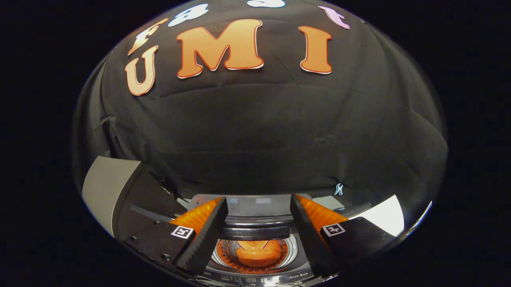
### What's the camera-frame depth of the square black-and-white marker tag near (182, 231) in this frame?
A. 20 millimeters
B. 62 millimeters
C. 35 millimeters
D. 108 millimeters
B. 62 millimeters

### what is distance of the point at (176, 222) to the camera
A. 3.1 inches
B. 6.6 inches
A. 3.1 inches

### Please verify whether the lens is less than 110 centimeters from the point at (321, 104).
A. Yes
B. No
A. Yes

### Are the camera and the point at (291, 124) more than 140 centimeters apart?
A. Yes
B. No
B. No

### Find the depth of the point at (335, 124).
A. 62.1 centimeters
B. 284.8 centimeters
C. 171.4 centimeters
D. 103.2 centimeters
A. 62.1 centimeters

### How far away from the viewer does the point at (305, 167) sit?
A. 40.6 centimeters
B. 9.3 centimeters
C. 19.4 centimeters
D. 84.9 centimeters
D. 84.9 centimeters

